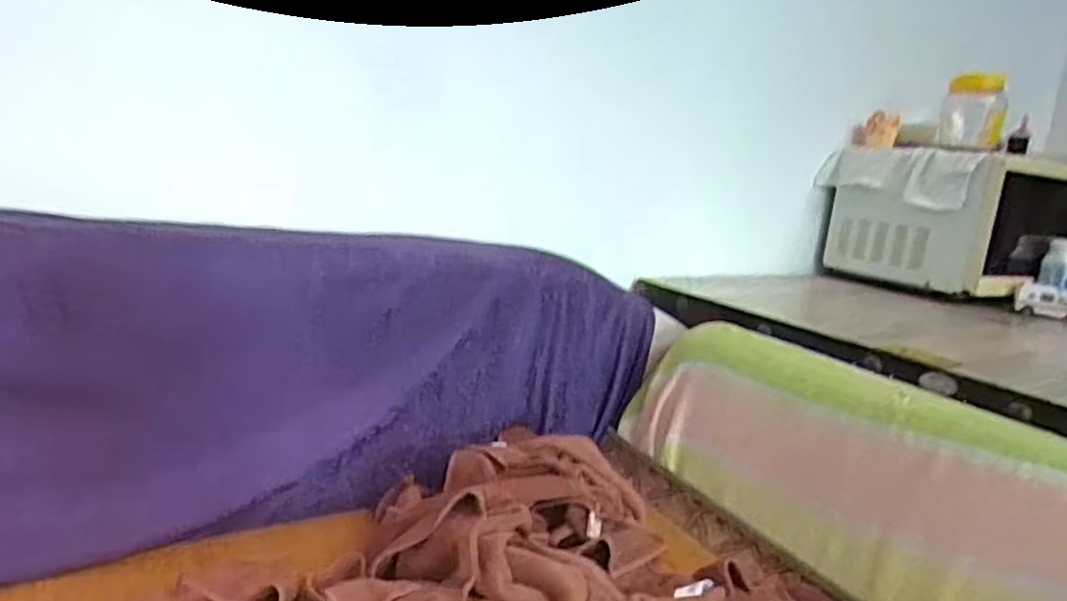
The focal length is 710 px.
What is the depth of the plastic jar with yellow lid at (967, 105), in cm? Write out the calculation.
Edge pixels: (971, 71), (971, 149)
Physical size ~ 14.3 cm
Size in the image = 149 - 71 = 78 px
Distance from the camera = focal length * physical size / size in the image = 710 * 14.3 / 78 = 130.2 cm
